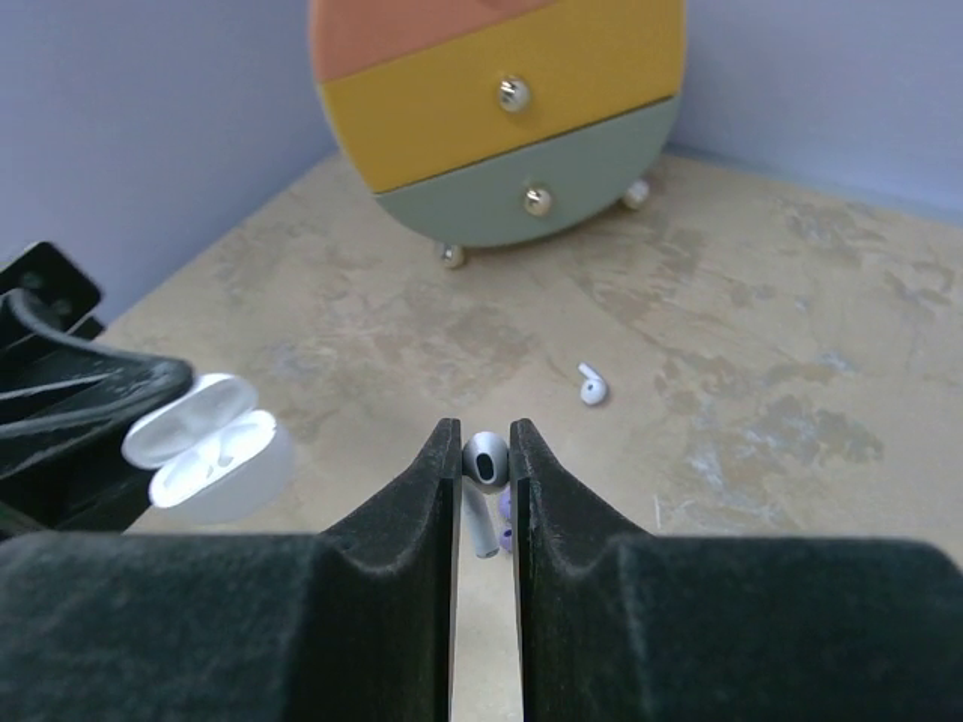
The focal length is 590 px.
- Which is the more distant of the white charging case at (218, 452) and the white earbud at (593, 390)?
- The white earbud.
